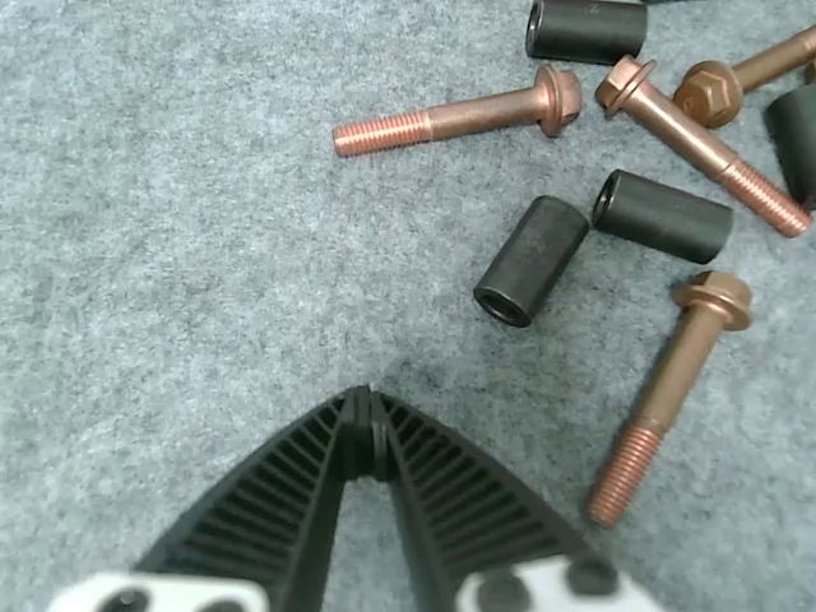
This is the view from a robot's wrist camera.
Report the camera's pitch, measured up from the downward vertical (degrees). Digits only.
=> 17
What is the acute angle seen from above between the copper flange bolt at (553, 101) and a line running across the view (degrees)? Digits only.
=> 7
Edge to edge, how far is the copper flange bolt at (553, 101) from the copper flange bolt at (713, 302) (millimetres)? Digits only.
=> 57
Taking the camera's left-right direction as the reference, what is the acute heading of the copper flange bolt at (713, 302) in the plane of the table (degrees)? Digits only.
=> 52
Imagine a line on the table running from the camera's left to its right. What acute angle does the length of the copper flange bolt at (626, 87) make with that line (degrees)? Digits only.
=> 45
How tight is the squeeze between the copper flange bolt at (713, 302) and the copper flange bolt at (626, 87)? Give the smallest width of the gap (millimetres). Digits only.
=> 29
